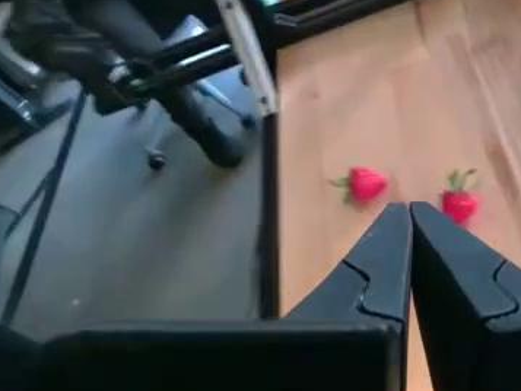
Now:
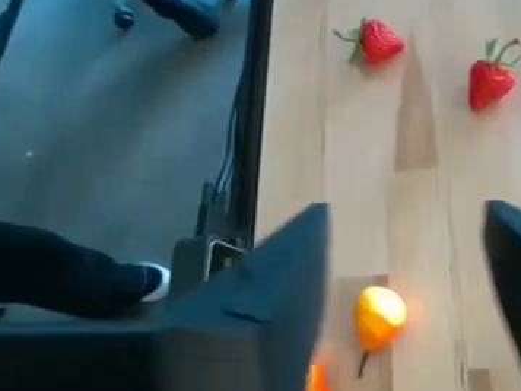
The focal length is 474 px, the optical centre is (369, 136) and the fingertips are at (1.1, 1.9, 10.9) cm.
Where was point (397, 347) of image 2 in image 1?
out of view
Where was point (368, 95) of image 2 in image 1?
[362, 227]
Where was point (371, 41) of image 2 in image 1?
[358, 186]
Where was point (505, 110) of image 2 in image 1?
[474, 228]
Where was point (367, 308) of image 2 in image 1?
out of view
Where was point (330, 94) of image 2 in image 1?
[331, 230]
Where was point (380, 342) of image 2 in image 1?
out of view
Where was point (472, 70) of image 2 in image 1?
[442, 198]
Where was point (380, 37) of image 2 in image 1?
[365, 181]
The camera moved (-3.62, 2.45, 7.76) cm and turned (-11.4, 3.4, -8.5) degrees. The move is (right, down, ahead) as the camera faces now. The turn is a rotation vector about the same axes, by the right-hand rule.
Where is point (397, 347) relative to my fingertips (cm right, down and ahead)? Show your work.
Match in image 1: out of view, so can't triangulate
Depth ≈ 27.6 cm
Right of the camera = (x - centre x) * depth / focal length = (397 - 369) * 27.6 / 474 = 1.6 cm
Down from the camera = (y - centre y) * depth / focal length = (347 - 136) * 27.6 / 474 = 12.3 cm
From the fingertips = (right, down, depth) - fingertips = (1.6, 12.3, 27.6) - (1.1, 1.9, 10.9) = (0.5, 10.4, 16.7) cm
Would closing now pinch that exact spot? no
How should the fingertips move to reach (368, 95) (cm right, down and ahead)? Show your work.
Match in image 1: (362, 227)
Lens distortion: small
With the camera's turn undone = (362, 227) rotated by (11.4, -3.4, 8.5) degrees = (328, 128)
Disparity in x = 328 - 368 = -40 px
Pixels from centre = 328 - 369 = -41 px
Depth = (focal length * move right - pixels from centre * move ahead) / disparity = (474 * (-3.62) - (-41) * 7.76) / (-40) = (-1715.88 - (-318.16)) / (-40) = -1397.72 / (-40) = 34.9 cm
Right of the camera = (x - centre x) * depth / focal length = (368 - 369) * 34.9 / 474 = -0.1 cm
Down from the camera = (y - centre y) * depth / focal length = (95 - 136) * 34.9 / 474 = -3.0 cm
From the fingertips = (right, down, depth) - fingertips = (-0.1, -3.0, 34.9) - (1.1, 1.9, 10.9) = (-1.2, -4.9, 24.0) cm
Would closing now pinch that exact spot? no
